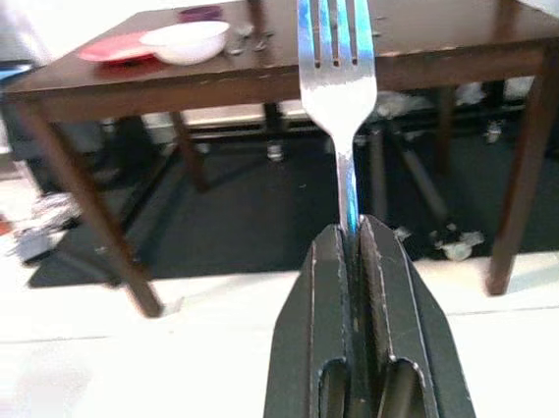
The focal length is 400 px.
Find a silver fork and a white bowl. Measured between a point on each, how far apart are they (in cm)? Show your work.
Silver fork: pixel (337, 84), depth ≈ 12.7 cm
White bowl: pixel (193, 50), depth ≈ 69.6 cm
Difference in the image plane ≈ 29.6 cm
Depth difference = 69.6 - 12.7 = 56.9 cm
Distance = sqrt(difference in the image plane^2 + depth difference^2) = sqrt(29.6^2 + 56.9^2) = 64.1 cm
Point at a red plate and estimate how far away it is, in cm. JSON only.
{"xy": [116, 49], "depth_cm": 78.5}
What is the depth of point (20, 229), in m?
1.379
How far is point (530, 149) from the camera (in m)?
0.738
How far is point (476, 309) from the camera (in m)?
0.957
